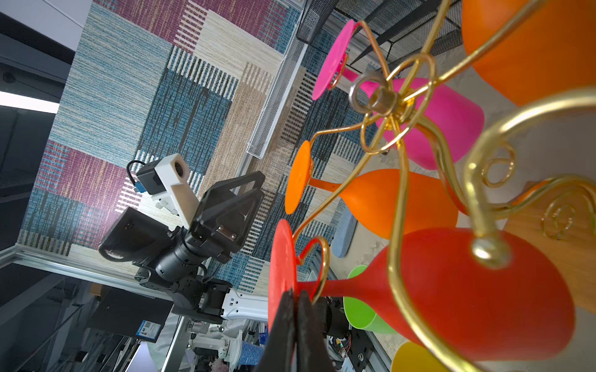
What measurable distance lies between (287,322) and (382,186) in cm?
18.3

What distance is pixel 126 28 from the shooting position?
2.022 ft

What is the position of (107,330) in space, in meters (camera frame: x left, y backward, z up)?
(0.639, -0.714, -0.472)

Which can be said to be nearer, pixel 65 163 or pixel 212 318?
pixel 212 318

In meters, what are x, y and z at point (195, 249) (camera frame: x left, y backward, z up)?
(0.137, -0.289, -0.085)

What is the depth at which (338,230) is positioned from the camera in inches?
28.58

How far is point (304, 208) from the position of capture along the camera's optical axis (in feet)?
2.68

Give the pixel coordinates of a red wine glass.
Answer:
[467,290]

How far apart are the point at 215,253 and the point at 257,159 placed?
511 millimetres

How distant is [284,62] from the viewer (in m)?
0.69

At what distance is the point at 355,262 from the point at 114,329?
2.794ft

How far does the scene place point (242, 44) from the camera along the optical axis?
0.69m

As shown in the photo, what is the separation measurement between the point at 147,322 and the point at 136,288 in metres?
0.17

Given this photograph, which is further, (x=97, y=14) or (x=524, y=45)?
(x=97, y=14)

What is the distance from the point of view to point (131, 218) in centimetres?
27.8

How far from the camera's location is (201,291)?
48.1cm

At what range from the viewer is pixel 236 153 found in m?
0.74

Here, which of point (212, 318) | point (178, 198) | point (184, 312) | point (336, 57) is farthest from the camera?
point (212, 318)
